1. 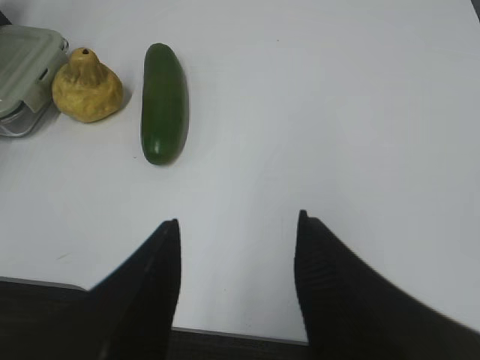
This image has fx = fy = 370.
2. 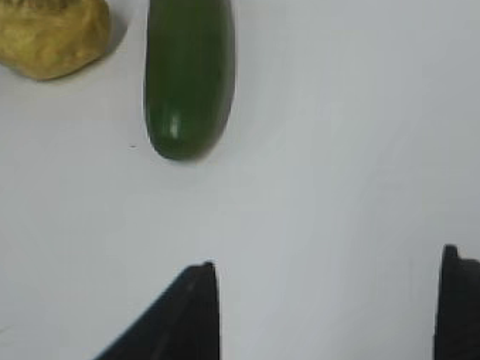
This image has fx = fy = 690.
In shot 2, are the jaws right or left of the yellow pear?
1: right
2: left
1
